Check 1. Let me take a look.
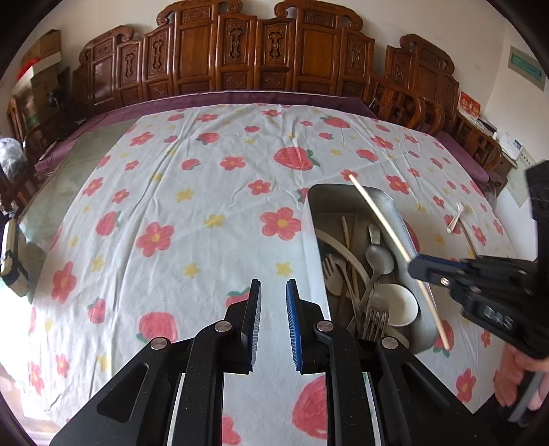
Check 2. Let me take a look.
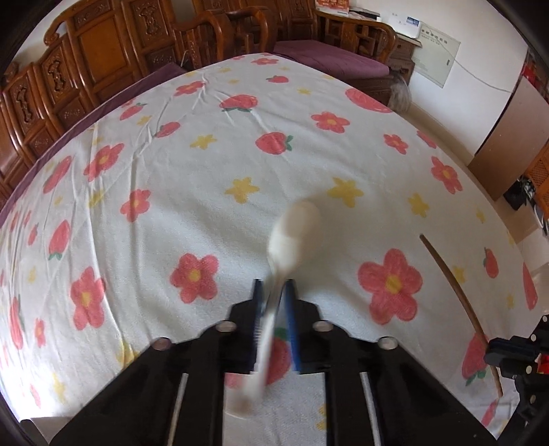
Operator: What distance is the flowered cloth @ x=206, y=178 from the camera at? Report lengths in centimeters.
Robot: 17.0 centimeters
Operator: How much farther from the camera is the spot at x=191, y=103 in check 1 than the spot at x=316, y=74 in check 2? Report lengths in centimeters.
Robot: 54.9 centimeters
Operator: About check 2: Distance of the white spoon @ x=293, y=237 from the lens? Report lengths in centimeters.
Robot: 12.6 centimeters
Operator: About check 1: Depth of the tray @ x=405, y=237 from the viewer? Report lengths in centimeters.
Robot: 21.6 centimeters
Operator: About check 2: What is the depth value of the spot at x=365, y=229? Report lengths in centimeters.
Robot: 14.8 centimeters
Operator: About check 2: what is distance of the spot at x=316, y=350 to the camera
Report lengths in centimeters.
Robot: 6.9 centimeters
